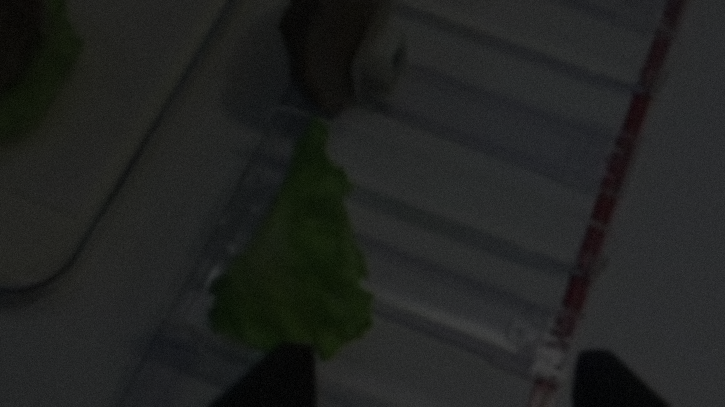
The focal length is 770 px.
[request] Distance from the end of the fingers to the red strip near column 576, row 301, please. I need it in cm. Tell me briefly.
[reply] 27.5 cm from the fingertips.
